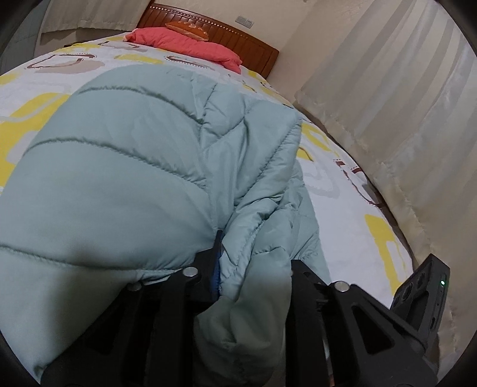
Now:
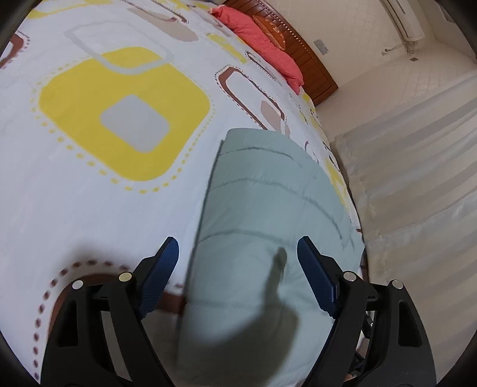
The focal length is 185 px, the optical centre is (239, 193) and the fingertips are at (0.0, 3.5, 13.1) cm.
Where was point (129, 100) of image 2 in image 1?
[27, 135]
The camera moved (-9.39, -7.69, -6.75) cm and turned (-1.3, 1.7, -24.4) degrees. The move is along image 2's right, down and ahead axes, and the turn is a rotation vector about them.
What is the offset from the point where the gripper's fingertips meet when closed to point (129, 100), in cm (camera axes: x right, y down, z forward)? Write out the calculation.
In image 1: (27, 135)
Lens distortion: too large to triangulate
Estimated depth ~ 15.0 cm
Right of the camera ~ -11.6 cm
Down from the camera ~ -9.9 cm
From the fingertips = (right, down, depth) - fingertips = (-11.6, -9.9, 15.0) - (0.0, 3.5, 13.1) = (-11.6, -13.4, 1.9) cm
Between the fingers? no
